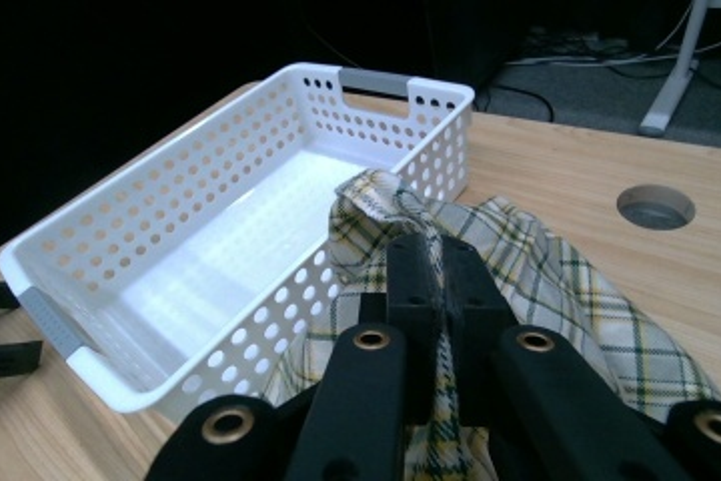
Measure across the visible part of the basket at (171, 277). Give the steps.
True span ≈ 29.0 cm
Opposite edges: (66, 362), (471, 95)
Apparent span = √((471 - 66)² + (362 - 95)²) = 485 px
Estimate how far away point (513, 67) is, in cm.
178.6
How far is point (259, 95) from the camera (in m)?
0.405
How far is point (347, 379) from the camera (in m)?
0.061
